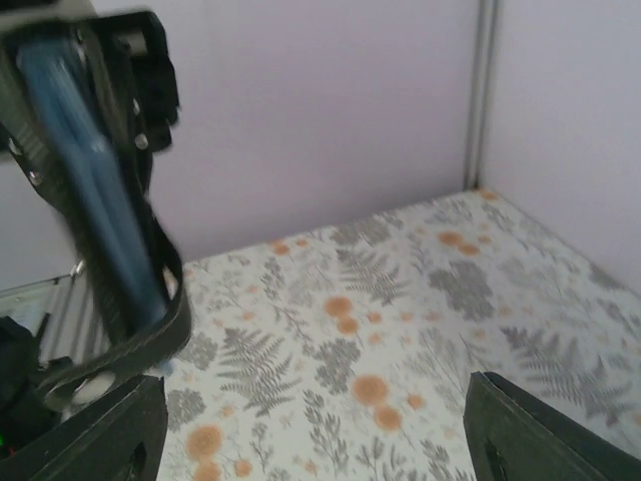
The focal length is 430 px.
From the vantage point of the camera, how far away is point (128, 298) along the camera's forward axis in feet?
0.40

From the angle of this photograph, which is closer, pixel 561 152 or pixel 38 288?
pixel 561 152

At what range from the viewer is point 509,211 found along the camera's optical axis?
0.77 metres

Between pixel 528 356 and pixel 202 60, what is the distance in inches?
23.24

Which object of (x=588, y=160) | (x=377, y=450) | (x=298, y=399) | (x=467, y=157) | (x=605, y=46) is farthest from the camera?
(x=467, y=157)

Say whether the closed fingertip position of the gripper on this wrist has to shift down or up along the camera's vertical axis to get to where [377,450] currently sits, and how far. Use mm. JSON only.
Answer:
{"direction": "down", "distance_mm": 182}

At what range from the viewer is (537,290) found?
607 millimetres

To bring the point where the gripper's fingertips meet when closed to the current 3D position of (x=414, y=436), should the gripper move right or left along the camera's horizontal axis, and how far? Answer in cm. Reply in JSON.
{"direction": "right", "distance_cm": 9.8}

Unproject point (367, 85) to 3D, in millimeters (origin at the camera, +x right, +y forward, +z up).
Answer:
(76, 715, 256)

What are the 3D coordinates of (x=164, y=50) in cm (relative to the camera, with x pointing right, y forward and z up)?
(-7.5, 20.6, 9.2)

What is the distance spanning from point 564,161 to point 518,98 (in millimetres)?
134

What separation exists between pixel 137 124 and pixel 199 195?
1.803 feet

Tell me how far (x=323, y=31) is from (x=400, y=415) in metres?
0.54

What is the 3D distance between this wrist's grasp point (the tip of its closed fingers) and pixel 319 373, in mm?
452

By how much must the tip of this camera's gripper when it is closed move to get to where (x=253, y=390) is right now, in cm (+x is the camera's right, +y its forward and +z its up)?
(-8.1, 42.1, -14.6)

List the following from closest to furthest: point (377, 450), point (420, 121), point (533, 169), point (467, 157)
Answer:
point (377, 450), point (533, 169), point (420, 121), point (467, 157)

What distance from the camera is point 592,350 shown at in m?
0.52

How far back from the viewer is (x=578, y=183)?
63.2 cm

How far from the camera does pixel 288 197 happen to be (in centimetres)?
78.4

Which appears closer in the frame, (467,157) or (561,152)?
(561,152)

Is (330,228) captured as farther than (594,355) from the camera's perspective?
Yes

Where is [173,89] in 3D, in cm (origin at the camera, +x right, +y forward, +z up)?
(-7.5, 21.8, 7.7)

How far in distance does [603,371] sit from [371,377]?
26.3 centimetres

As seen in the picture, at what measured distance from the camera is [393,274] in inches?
26.18

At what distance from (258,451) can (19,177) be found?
21.25 inches

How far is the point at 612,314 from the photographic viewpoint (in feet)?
1.83

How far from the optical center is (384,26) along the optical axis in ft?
2.20
